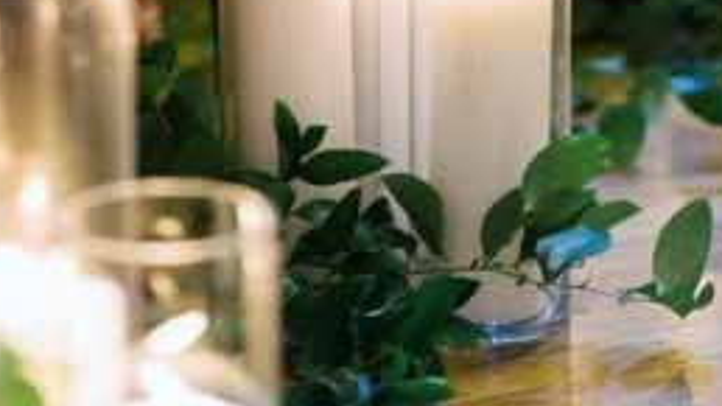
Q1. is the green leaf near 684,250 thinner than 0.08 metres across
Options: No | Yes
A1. Yes

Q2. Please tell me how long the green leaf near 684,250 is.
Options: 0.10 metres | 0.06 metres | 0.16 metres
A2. 0.06 metres

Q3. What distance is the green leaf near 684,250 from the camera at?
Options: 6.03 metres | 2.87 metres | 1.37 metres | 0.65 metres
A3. 2.87 metres

